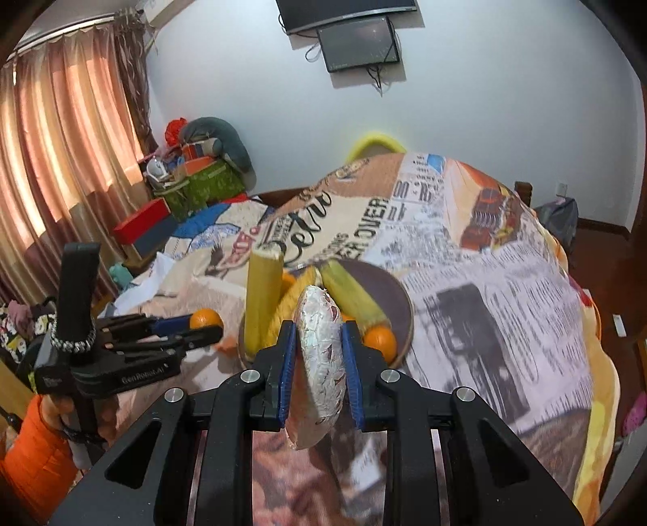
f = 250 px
how far is it the plate at pixel (398, 299) to the peeled pink pomelo wedge at pixel (322, 360)
18.0 cm.
I'd like the distance from the camera to the plate at pixel (398, 299).
26.0 cm.
Is distance camera to the peeled pink pomelo wedge at pixel (322, 360) smaller than 6 cm? Write 1 for yes and 0 for no.
0
What's the range from the camera to point (343, 464)?
15.1 cm.
Say the depth of point (250, 348).
23.6 cm.
Which lies at a shorter distance from the camera: point (297, 437) or point (421, 169)?
Point (297, 437).
How far away from the viewer does point (251, 116) sit?
141.7 cm.
Please tell me the depth of point (396, 266) as seen from the camera.
34.4 cm.
